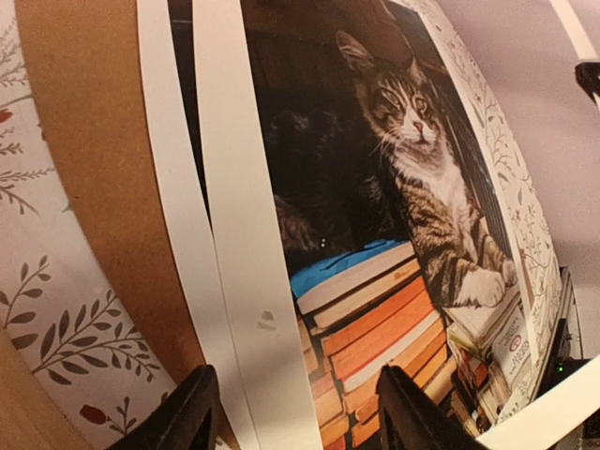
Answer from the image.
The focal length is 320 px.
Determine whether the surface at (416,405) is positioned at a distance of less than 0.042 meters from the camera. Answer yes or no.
no
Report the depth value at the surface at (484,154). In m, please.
0.270 meters
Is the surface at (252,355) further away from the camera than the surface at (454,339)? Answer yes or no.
no
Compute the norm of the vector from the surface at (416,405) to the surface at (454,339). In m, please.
0.137 meters
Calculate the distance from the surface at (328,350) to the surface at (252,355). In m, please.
0.035 meters
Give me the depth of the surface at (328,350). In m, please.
0.131 meters
